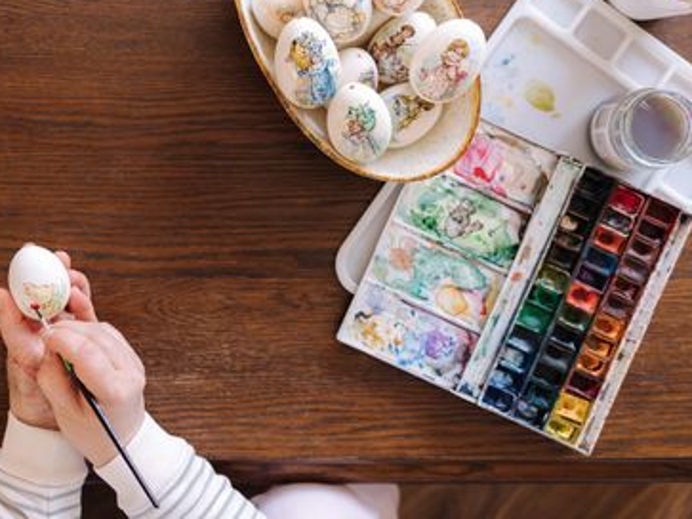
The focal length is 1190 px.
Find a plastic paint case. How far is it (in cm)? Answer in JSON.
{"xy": [563, 304], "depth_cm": 87.5}
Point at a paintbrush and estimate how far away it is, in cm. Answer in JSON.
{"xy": [101, 416], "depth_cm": 81.2}
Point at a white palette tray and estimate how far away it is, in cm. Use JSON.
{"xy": [576, 81], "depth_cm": 91.3}
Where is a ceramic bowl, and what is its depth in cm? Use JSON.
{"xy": [264, 44], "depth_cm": 86.2}
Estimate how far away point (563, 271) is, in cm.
88.3
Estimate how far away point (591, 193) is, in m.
0.886
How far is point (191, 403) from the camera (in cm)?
86.2
